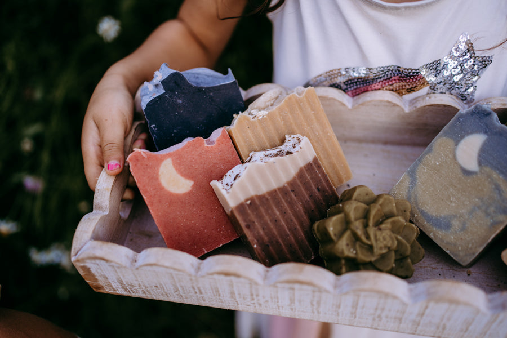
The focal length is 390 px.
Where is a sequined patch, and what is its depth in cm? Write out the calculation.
Position in the image: (414, 80)
Edges: (305, 85), (490, 61)
Apparent size = sqrt((490 - 305)**2 + (85 - 61)**2) = 187 px
True size ~ 15.9 cm
Distance = focal length * true size / apparent size = 390 * 15.9 / 187 = 33.2 cm
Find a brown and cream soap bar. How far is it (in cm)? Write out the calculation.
Position in the image: (278, 201)
Edges: (268, 265), (288, 134)
Apparent size = sqrt((288 - 268)**2 + (265 - 134)**2) = 133 px
True size ~ 8.9 cm
Distance = focal length * true size / apparent size = 390 * 8.9 / 133 = 26.1 cm
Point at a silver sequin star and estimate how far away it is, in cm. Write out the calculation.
Position in the image: (456, 70)
Edges: (428, 91), (490, 56)
Apparent size = sqrt((490 - 428)**2 + (91 - 56)**2) = 71 px
True size ~ 5.9 cm
Distance = focal length * true size / apparent size = 390 * 5.9 / 71 = 32.4 cm
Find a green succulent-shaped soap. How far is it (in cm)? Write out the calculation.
Position in the image: (368, 234)
Edges: (314, 223), (420, 245)
Apparent size = sqrt((420 - 314)**2 + (245 - 223)**2) = 108 px
True size ~ 6.8 cm
Distance = focal length * true size / apparent size = 390 * 6.8 / 108 = 24.6 cm
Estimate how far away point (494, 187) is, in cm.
26.0
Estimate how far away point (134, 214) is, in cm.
31.1
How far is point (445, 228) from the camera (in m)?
0.267
